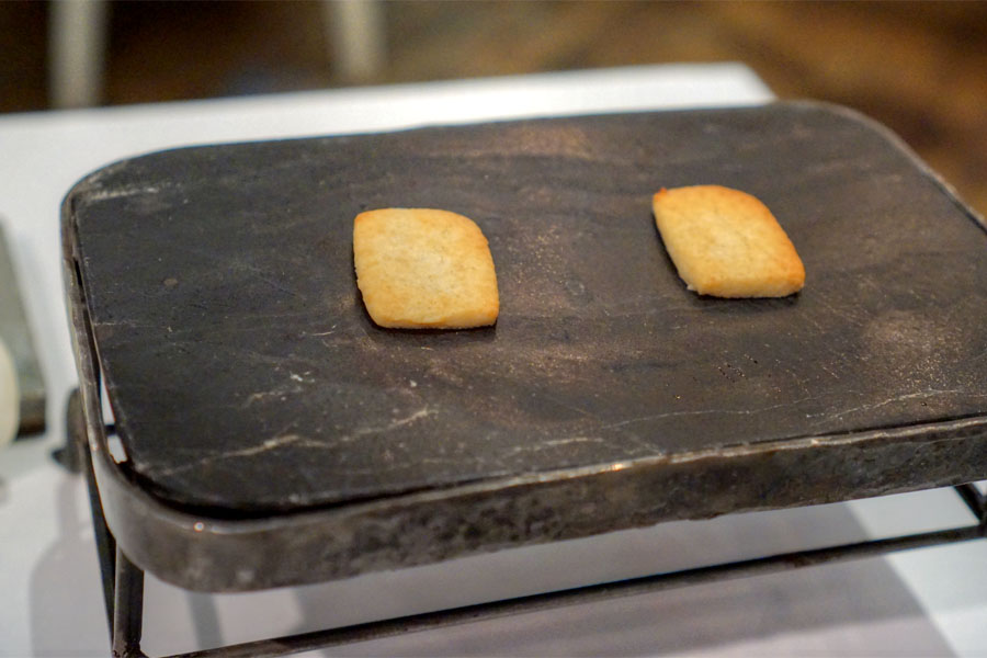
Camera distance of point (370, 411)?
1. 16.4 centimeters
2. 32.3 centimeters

2. 32.3 centimeters

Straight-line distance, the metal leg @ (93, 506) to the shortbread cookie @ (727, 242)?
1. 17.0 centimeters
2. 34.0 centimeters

1. 17.0 centimeters

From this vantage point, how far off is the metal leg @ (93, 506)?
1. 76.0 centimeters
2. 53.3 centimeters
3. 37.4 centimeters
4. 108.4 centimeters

3. 37.4 centimeters

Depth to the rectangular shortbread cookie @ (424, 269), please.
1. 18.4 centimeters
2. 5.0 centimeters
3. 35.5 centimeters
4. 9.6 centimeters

3. 35.5 centimeters

